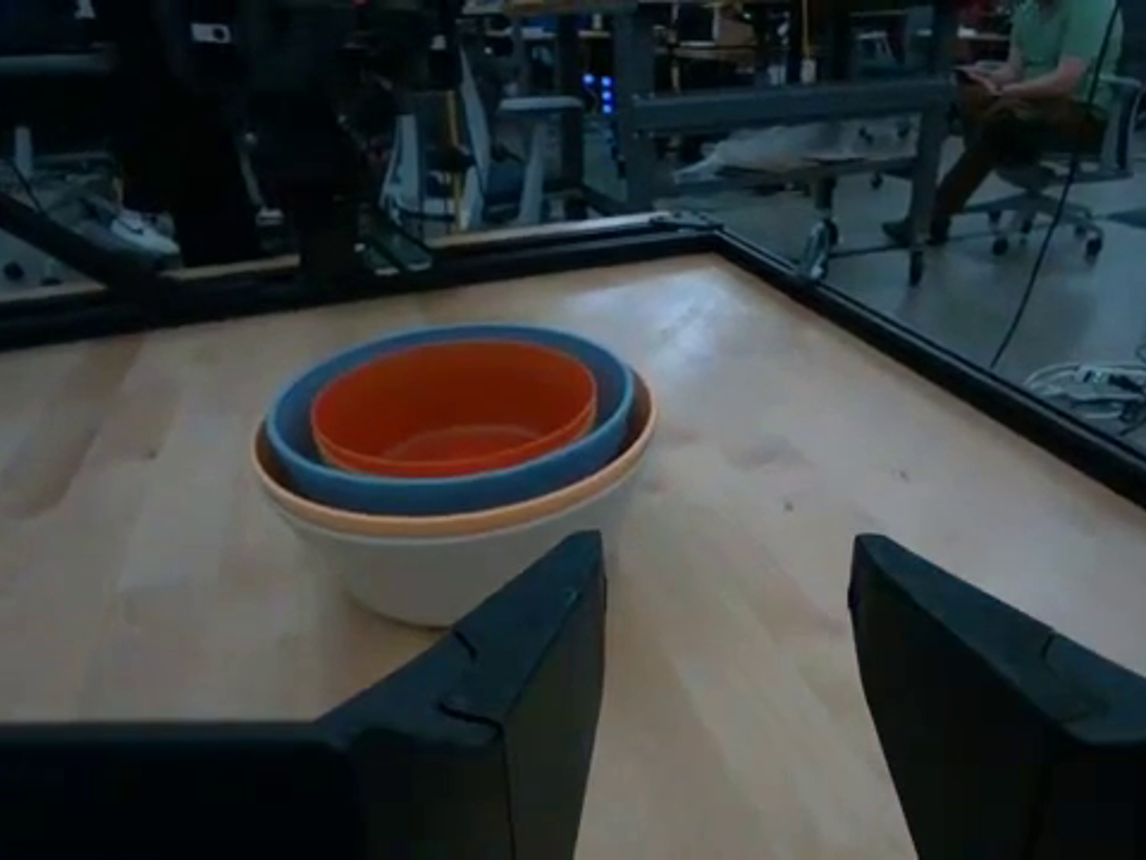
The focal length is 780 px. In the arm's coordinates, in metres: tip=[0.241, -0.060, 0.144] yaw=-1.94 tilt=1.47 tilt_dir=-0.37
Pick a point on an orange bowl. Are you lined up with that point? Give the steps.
Orange bowl: at (459, 407)
Where the gripper would land if lowered straight down: below the image
Error right in the image ≈ -0.104 m
Error up in the image ≈ 0.256 m
Image right, in the arm's axes = (cos(yaw), sin(yaw)) = (cos(-1.94), sin(-1.94)) = (-0.361, -0.933)
Image up, in the arm's axes = (-sin(yaw), cos(yaw)) = (0.933, -0.361)
Move = error right * image right + error up * image up = -0.104 * (-0.361, -0.933) + 0.256 * (0.933, -0.361) = (0.276, 0.005) m
Target = tip + move = (0.241, -0.060) + (0.276, 0.005) = (0.517, -0.055) m
Length of the move = sqrt(0.276^2 + 0.005^2) = 0.276 m
Lined up (within 0.02 m)? 0.276 >= 0.02, so no
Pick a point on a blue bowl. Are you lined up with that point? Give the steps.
Blue bowl: at (364, 493)
Where the gripper would land if lowered straight down: below the image
Error right in the image ≈ -0.111 m
Error up in the image ≈ 0.143 m
Image right, in the arm's axes = (cos(yaw), sin(yaw)) = (cos(-1.94), sin(-1.94)) = (-0.361, -0.933)
Image up, in the arm's axes = (-sin(yaw), cos(yaw)) = (0.933, -0.361)
Move = error right * image right + error up * image up = -0.111 * (-0.361, -0.933) + 0.143 * (0.933, -0.361) = (0.173, 0.052) m
Target = tip + move = (0.241, -0.060) + (0.173, 0.052) = (0.414, -0.008) m
Length of the move = sqrt(0.173^2 + 0.052^2) = 0.181 m
Lined up (within 0.02 m)? 0.181 >= 0.02, so no
